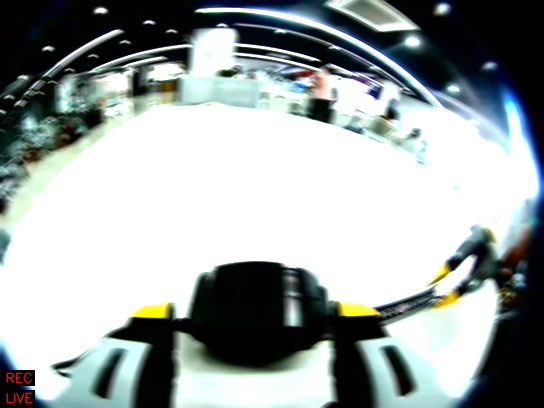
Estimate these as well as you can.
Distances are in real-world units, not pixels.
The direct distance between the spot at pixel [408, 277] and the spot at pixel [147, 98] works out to 612.8 centimetres.
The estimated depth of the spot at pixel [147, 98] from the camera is 365.8 centimetres.
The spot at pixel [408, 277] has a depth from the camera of 19.2 centimetres.
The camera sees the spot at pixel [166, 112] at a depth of 58.6 centimetres.
